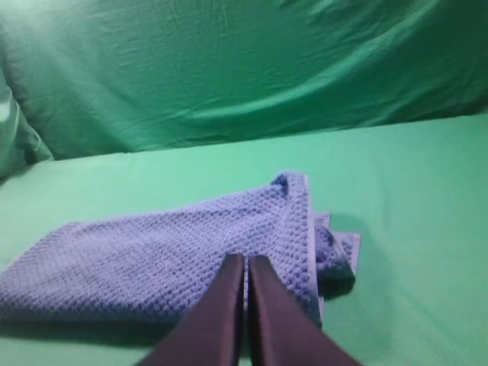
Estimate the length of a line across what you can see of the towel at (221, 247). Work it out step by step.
Real size ~ 38.5 cm
Edges: (29, 249), (357, 247)
Size in pixels = sqrt((357 - 29)**2 + (249 - 247)**2) = 328 px
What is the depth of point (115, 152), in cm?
114.2
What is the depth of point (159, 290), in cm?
41.0
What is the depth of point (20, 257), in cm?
54.9
